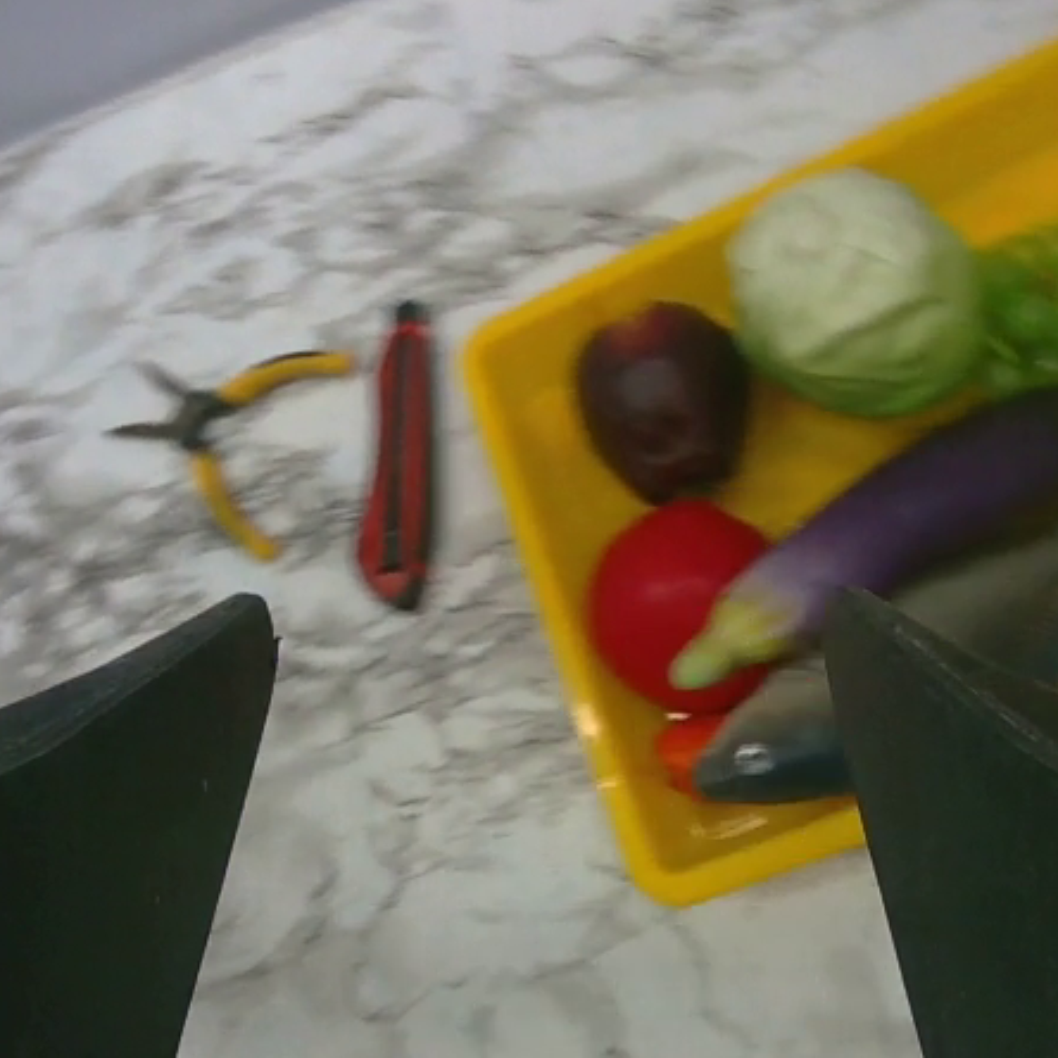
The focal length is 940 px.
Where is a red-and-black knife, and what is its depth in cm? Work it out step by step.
Position in the image: (395, 536)
Opposite edges: (390, 604), (412, 303)
Apparent span = √((412 - 390)² + (604 - 303)²) = 302 px
Actual span ≈ 15.5 cm
Distance = focal length × actual span / apparent span = 940 × 15.5 / 302 = 48.2 cm
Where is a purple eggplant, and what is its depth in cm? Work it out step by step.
Position in the image: (1035, 452)
Opposite edges: (870, 470), (920, 570)
Apparent span = √((920 - 870)² + (570 - 470)²) = 112 px
Actual span ≈ 3.8 cm
Distance = focal length × actual span / apparent span = 940 × 3.8 / 112 = 31.9 cm
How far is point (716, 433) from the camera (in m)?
0.364
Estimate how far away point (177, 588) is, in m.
0.499
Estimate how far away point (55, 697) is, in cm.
10.2
